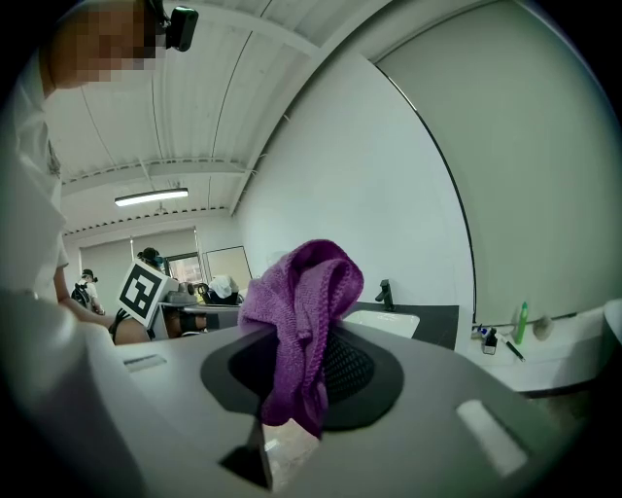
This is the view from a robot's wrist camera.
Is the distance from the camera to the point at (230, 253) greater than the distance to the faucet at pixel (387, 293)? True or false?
True.
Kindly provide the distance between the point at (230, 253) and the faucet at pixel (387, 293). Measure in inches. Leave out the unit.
147.4
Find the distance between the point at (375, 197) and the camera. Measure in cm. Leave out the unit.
88.4
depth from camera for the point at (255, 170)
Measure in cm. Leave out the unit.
229.6
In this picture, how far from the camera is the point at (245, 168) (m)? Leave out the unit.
2.192
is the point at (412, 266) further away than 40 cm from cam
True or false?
True.
